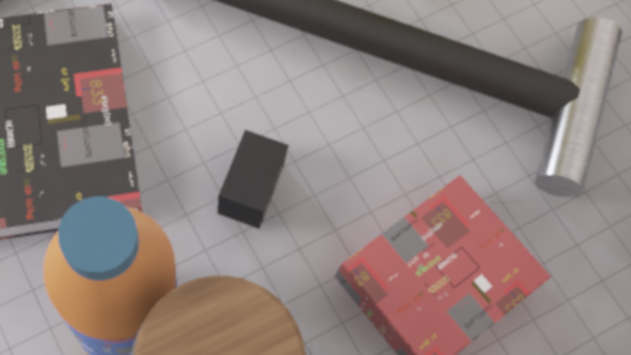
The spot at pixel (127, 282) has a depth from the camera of 345 mm.
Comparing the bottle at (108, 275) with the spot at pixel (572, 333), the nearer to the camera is the bottle at (108, 275).
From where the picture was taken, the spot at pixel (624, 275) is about 521 mm away.
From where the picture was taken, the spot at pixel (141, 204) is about 499 mm away.
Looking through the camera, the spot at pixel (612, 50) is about 546 mm away.
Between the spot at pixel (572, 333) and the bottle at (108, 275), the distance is 286 mm.
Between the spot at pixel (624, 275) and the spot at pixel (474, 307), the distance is 104 mm.
